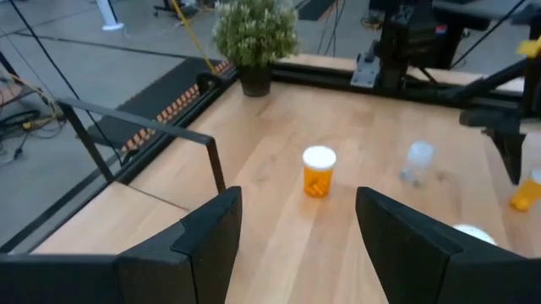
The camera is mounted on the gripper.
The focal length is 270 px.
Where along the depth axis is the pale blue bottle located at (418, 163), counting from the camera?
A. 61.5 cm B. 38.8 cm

B. 38.8 cm

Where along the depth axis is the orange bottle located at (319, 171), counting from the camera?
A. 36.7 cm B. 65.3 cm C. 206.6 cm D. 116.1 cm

A. 36.7 cm

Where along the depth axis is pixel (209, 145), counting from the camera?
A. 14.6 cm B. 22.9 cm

B. 22.9 cm

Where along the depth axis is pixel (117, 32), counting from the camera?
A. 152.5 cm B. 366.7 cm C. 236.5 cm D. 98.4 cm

B. 366.7 cm

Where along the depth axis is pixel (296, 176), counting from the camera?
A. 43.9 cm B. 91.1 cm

A. 43.9 cm

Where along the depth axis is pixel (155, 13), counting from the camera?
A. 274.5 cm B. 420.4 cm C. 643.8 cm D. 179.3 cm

B. 420.4 cm

